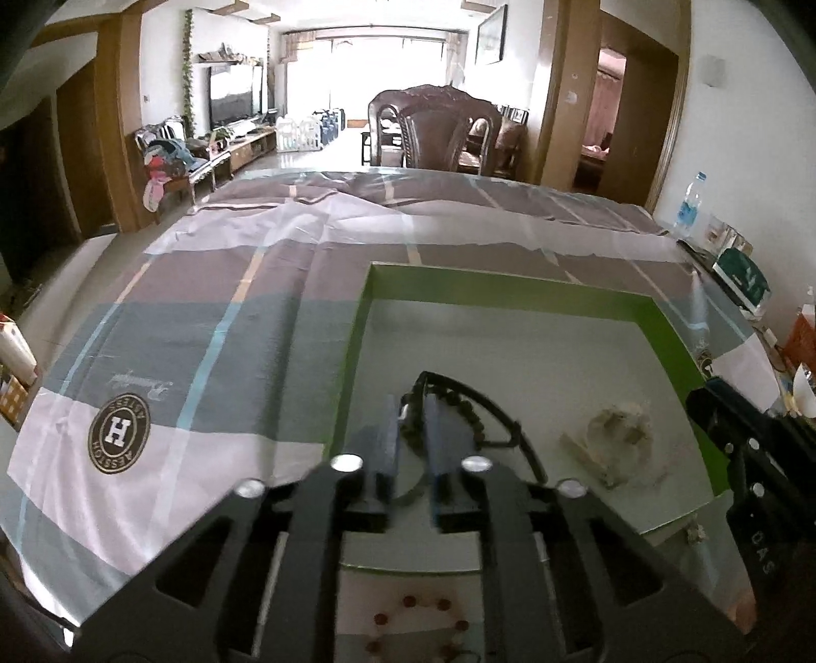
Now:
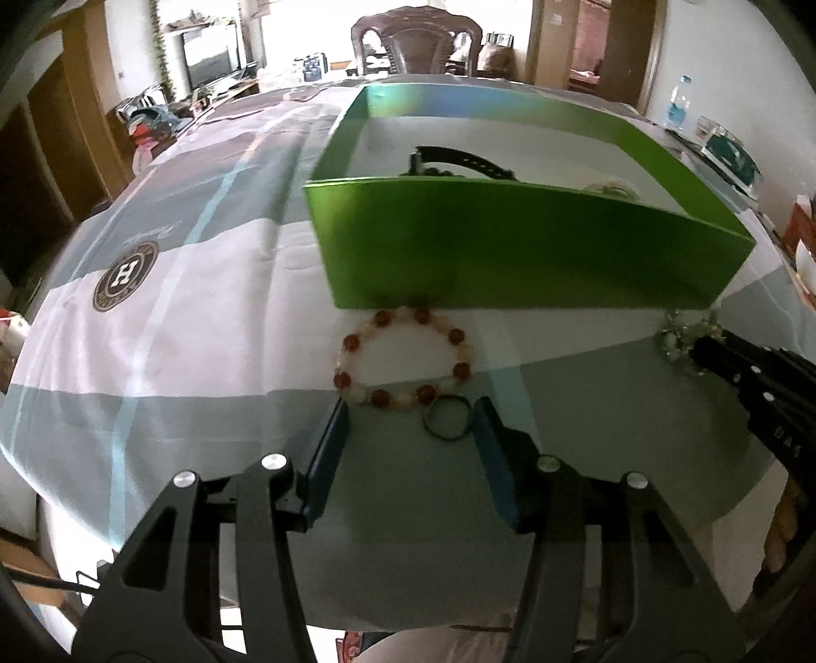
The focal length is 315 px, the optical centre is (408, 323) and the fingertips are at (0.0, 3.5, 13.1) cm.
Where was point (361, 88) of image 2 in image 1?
[370, 266]
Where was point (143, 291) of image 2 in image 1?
[141, 471]
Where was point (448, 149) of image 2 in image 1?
[453, 381]
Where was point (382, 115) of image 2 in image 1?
[390, 297]
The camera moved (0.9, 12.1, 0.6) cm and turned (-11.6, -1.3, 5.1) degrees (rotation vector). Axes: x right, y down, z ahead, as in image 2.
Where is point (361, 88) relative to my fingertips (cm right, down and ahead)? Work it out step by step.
In image 1: (370, 266)
Lens distortion: too large to triangulate
Depth ≈ 20.4 cm
Right of the camera ≈ -3.9 cm
Down from the camera ≈ -19.4 cm
From the fingertips = (right, down, depth) - fingertips = (-3.9, -19.4, 20.4) - (0.0, 3.5, 13.1) = (-3.9, -22.9, 7.3) cm
Would closing now pinch that exact spot? no
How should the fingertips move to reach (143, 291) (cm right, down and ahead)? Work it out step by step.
In image 1: (141, 471)
Lens distortion: too large to triangulate
Depth ≈ 17.2 cm
Right of the camera ≈ -20.0 cm
Down from the camera ≈ -2.4 cm
From the fingertips = (right, down, depth) - fingertips = (-20.0, -2.4, 17.2) - (0.0, 3.5, 13.1) = (-20.0, -5.9, 4.1) cm
Would closing now pinch that exact spot? no
